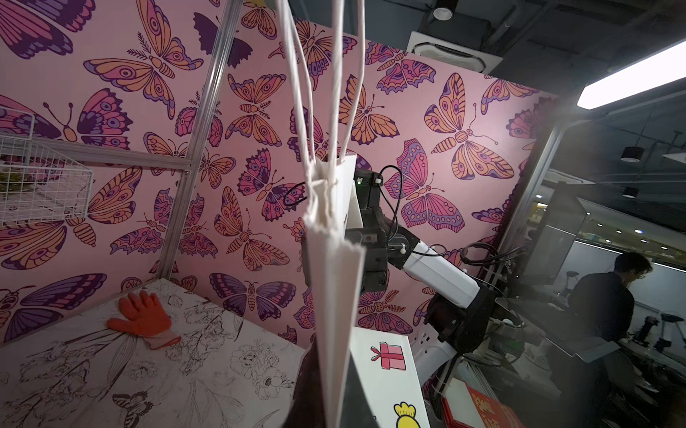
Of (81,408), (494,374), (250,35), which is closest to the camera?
(81,408)

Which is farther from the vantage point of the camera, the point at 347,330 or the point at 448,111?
the point at 448,111

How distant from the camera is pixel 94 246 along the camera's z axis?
24.78 inches

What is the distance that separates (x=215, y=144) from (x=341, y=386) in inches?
34.97

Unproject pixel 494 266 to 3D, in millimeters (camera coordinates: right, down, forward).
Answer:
(459, 151, 676)

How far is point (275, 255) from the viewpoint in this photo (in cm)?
81.0

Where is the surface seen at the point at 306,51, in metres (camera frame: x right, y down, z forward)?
(-0.078, -0.457, 0.741)

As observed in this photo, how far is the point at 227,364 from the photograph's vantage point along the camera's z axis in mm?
631

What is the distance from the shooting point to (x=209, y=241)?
852 millimetres

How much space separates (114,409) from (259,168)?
0.616 m

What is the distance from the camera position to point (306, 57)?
2.439ft

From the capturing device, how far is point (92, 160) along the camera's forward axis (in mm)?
539

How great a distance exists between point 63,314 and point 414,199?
3.206ft

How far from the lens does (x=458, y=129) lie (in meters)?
0.687

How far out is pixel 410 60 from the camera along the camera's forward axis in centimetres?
69.6

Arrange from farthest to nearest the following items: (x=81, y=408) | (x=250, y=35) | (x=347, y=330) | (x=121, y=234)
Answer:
(x=250, y=35) → (x=121, y=234) → (x=81, y=408) → (x=347, y=330)

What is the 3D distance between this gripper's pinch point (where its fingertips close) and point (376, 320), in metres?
0.752

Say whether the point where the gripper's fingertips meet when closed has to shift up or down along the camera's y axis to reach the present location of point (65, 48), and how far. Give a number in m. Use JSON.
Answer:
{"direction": "up", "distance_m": 0.340}

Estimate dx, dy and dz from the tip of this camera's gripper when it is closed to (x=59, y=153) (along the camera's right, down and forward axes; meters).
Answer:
(-0.541, -0.155, 0.382)

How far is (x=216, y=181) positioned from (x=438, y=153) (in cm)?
72.1

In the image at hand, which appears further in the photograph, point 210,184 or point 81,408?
point 210,184

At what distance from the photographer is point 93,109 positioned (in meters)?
0.531

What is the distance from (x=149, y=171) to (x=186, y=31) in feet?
1.257

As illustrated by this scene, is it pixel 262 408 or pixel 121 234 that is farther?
pixel 121 234

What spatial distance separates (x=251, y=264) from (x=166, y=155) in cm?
40.9

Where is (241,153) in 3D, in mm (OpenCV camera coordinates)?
(-301, -176, 802)

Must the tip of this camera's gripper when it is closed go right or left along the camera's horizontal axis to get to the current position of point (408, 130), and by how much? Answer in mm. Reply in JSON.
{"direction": "right", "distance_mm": 227}
